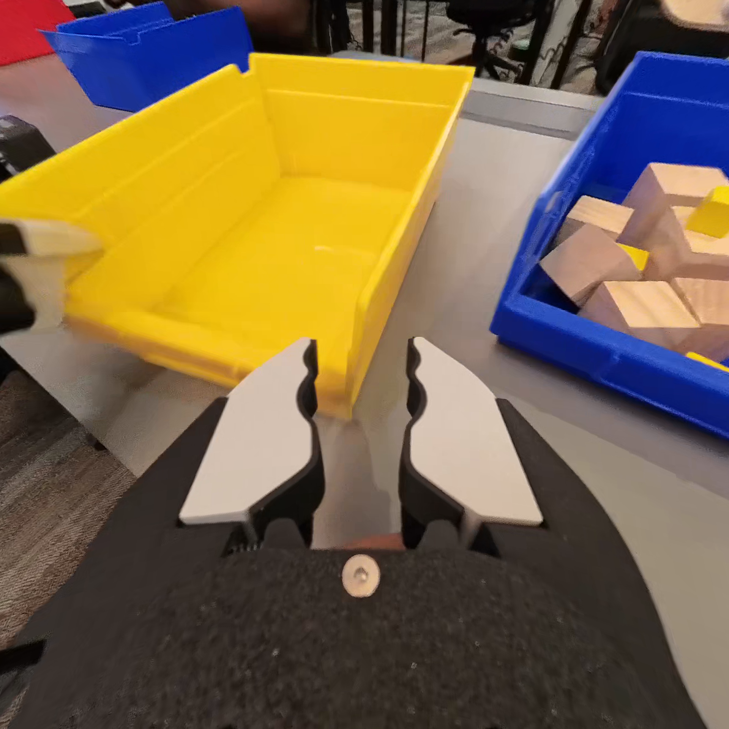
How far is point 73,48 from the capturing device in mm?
514

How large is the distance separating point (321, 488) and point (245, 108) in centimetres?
36.4

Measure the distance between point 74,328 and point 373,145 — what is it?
30.0cm

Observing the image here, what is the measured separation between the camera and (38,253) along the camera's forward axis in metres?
0.16

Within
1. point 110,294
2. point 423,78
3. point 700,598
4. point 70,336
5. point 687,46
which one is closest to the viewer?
point 700,598

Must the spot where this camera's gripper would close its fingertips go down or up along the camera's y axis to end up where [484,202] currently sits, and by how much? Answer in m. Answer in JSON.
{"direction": "up", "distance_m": 0.162}

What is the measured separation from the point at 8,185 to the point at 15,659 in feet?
2.07

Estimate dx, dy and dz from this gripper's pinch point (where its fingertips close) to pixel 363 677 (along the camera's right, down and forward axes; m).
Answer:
(0.001, 0.050, -0.104)

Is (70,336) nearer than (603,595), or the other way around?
(603,595)

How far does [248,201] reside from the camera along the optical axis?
0.32 m

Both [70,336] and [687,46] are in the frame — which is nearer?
[70,336]

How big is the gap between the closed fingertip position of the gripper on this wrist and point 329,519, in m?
0.10

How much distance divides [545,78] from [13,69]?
296.9cm

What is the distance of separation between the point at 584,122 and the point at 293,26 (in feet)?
2.90

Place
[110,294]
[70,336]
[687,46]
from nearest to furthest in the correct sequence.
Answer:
[110,294], [70,336], [687,46]

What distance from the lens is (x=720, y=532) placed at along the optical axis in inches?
6.04

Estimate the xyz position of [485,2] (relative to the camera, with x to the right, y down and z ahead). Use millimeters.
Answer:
(740, -2217, 1871)

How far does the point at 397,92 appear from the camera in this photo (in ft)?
0.89

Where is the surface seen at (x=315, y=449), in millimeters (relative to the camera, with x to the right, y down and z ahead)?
(-12, 21, 75)

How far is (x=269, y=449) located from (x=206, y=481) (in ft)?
0.05

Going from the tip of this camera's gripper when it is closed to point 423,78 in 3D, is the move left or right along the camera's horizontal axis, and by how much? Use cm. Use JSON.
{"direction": "right", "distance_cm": 5.1}

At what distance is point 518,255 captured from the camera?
0.16 meters

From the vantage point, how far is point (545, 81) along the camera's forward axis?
2.23 m

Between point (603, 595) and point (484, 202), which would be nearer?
point (603, 595)

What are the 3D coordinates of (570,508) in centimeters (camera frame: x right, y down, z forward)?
(4.3, 3.0, 6.4)

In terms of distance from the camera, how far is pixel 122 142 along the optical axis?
20.6 cm

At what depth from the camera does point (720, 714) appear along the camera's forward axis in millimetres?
120
